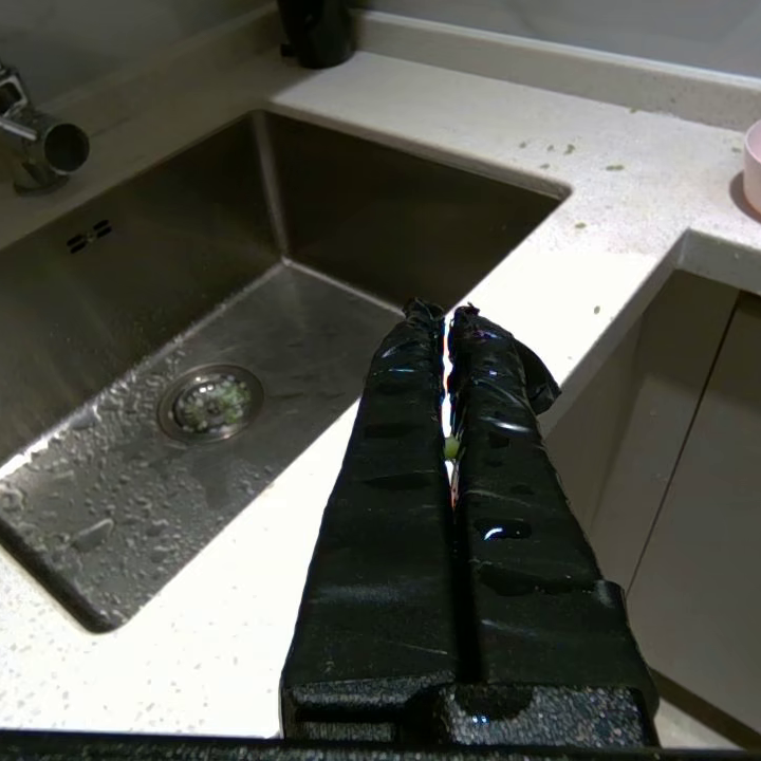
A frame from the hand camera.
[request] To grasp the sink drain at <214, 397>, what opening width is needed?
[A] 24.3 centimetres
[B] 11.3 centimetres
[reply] [B] 11.3 centimetres
